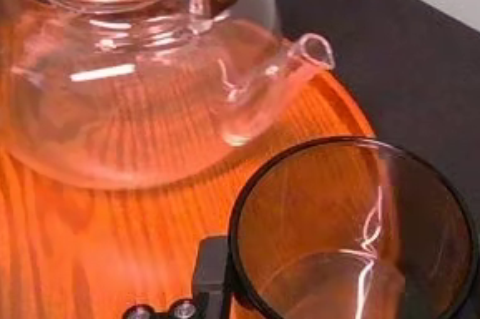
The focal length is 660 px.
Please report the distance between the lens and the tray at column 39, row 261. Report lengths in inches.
The tray at column 39, row 261 sits about 10.4 in away.
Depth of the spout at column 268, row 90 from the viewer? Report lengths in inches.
Depth: 10.7 in.
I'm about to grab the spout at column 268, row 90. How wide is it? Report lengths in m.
0.020 m, roughly.
